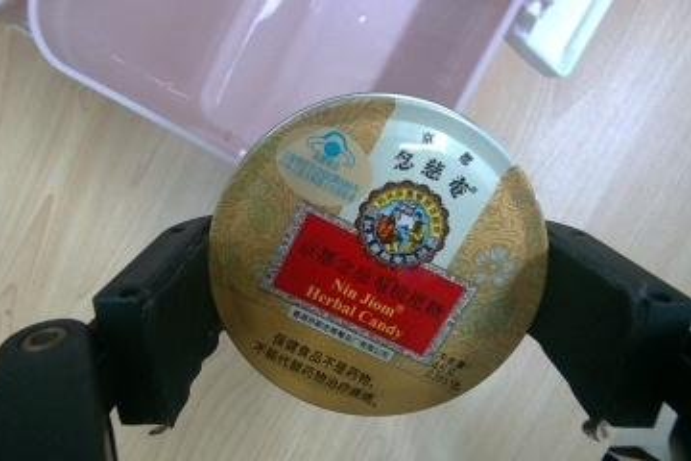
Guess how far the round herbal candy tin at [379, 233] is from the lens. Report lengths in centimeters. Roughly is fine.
About 8 cm
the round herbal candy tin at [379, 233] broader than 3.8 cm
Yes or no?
Yes
